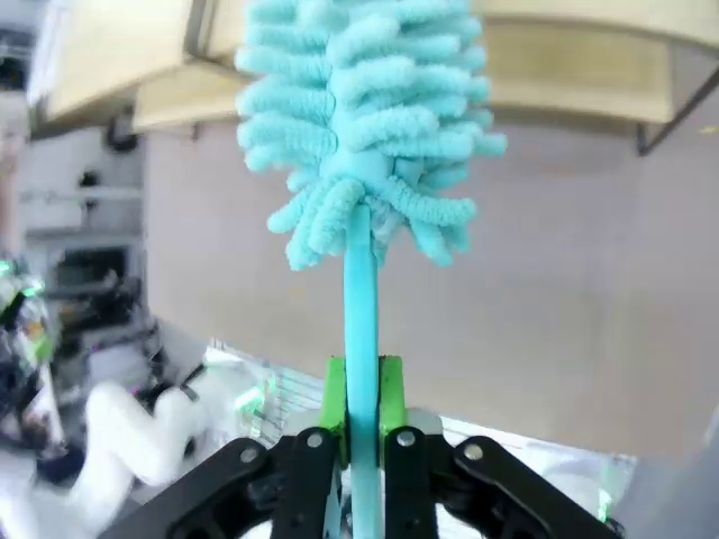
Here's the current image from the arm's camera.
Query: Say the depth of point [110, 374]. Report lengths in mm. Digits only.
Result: 2146
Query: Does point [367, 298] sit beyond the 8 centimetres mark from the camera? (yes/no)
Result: Yes
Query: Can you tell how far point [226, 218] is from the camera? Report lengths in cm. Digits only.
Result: 76.8
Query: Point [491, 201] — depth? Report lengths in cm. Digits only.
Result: 54.0
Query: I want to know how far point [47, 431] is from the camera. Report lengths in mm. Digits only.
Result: 1773
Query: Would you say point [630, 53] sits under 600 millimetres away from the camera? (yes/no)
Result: Yes
